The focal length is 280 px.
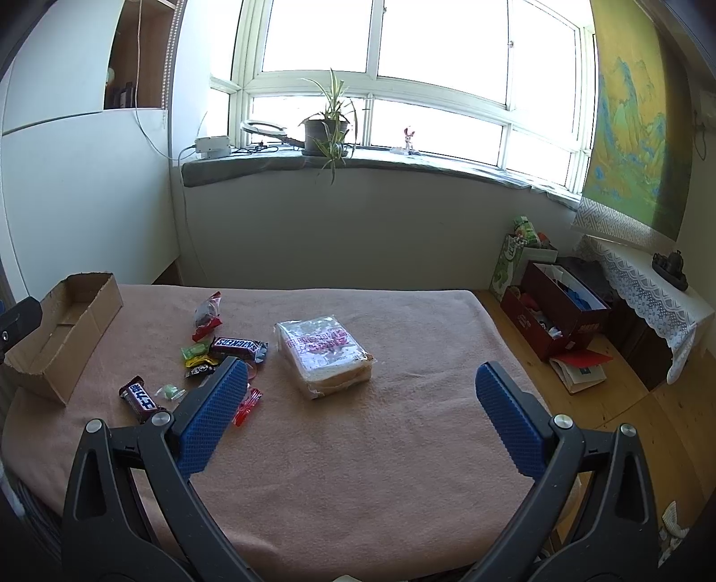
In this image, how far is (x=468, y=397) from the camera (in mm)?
283

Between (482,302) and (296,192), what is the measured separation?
72.6cm

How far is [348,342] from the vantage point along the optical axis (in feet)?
1.02

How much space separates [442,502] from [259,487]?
0.524ft

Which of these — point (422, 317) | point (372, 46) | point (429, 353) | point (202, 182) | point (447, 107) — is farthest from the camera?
point (447, 107)

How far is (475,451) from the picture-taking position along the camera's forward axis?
0.721 feet

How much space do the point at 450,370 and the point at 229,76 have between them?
5.367ft

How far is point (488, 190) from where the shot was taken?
0.80 metres

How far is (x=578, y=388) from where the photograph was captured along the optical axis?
1.774 feet

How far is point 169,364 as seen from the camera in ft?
0.94

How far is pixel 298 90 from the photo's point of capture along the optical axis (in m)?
1.18

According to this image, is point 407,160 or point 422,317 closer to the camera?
point 422,317

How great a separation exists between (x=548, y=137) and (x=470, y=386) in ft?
6.19

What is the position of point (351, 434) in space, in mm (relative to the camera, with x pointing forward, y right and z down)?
(240, -9, 148)

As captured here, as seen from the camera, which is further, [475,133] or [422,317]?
[475,133]

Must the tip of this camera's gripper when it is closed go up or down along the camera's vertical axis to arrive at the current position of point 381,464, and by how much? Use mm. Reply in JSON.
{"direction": "down", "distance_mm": 129}

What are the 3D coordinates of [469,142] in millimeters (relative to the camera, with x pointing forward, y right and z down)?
(1397, 645, -836)

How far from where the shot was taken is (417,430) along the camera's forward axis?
0.25 meters

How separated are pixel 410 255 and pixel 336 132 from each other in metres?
0.45

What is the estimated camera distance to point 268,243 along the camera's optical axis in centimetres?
82.4

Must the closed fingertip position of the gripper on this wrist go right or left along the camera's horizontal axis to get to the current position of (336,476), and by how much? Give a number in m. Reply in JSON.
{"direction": "left", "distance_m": 0.022}

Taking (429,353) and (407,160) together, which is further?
(407,160)

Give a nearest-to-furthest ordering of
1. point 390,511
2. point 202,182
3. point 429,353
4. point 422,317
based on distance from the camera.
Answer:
1. point 390,511
2. point 429,353
3. point 422,317
4. point 202,182

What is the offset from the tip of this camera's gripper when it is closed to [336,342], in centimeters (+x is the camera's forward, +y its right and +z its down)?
(18.0, -2.8, 3.1)

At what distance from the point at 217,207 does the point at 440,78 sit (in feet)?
4.54

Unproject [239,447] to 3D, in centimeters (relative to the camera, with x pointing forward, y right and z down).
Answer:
(21.2, -11.7, 15.9)

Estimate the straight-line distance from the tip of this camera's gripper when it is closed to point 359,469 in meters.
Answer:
0.15
